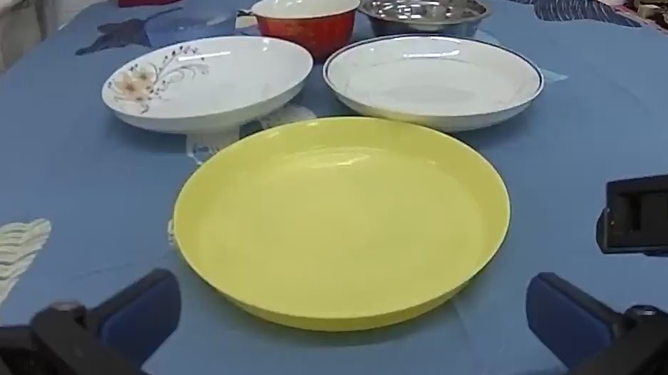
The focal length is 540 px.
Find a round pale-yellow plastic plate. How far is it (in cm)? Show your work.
Pixel: (340, 218)
Endpoints: (170, 224), (509, 224)
Span in the image = 509 − 170 = 339 px
Real span ≈ 17.7 cm
Depth = focal length × real span / span in the image = 540 × 17.7 / 339 = 28.2 cm
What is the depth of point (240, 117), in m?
0.369
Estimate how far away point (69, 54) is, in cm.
59.7
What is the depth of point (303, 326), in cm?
22.2
